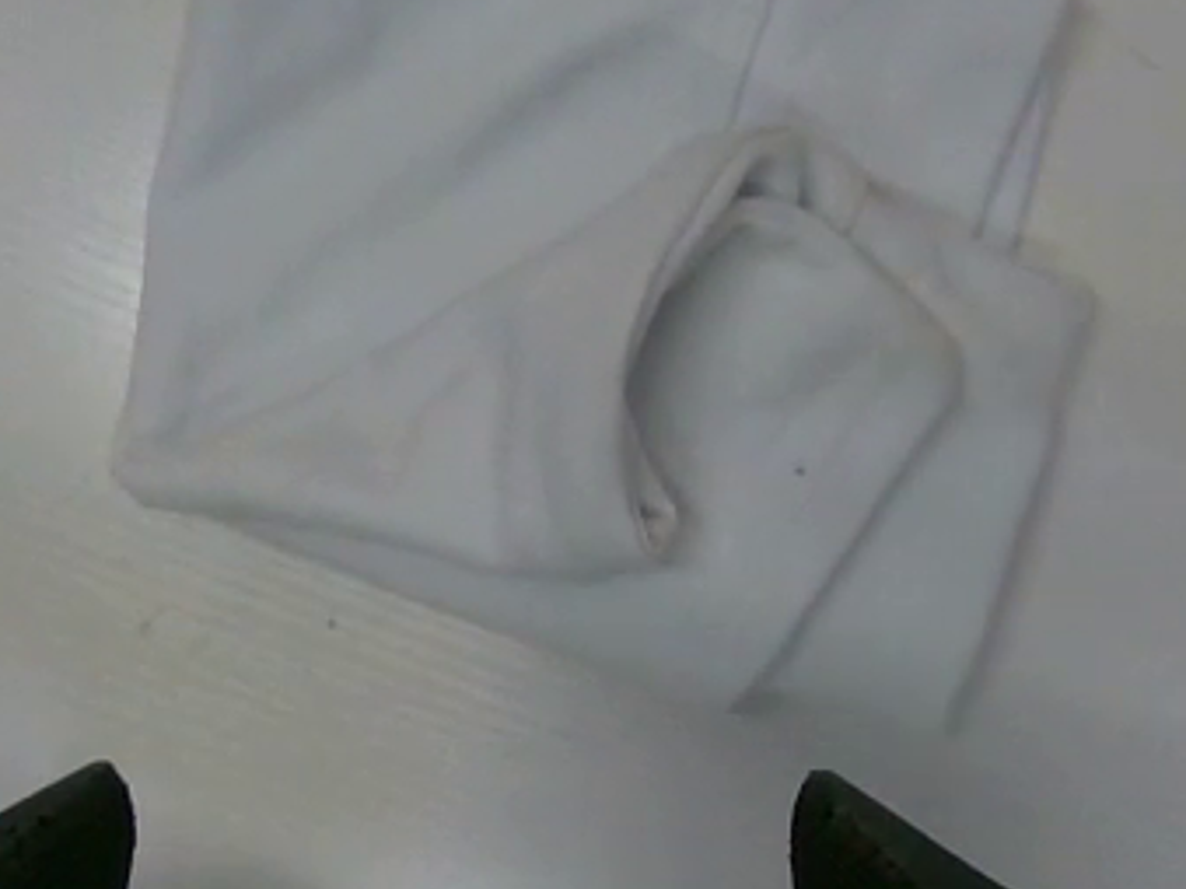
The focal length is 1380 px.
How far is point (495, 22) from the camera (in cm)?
33.0
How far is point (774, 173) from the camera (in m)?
0.280
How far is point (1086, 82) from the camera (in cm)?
31.3
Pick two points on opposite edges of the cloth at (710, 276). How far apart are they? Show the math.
Physical size ≈ 22.2 cm
Edge pixels: (163, 157), (1072, 355)
Apparent size = √((1072 - 163)² + (355 - 157)²) = 930 px
